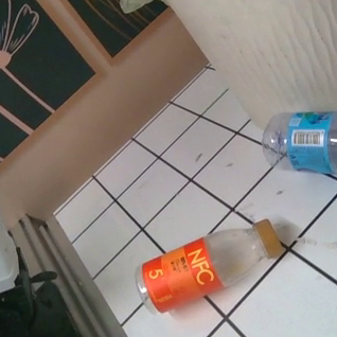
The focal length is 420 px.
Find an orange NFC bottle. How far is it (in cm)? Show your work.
Pixel: (204, 270)
Opposite edges: (202, 238), (224, 287)
Size in the image = √((224 - 202)² + (287 - 238)²) = 54 px
Actual size ≈ 5.5 cm
Distance from the camera = focal length · actual size / size in the image = 420 · 5.5 / 54 = 42.8 cm
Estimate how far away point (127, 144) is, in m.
0.775
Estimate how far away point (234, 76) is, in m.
0.515
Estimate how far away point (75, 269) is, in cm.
61.9
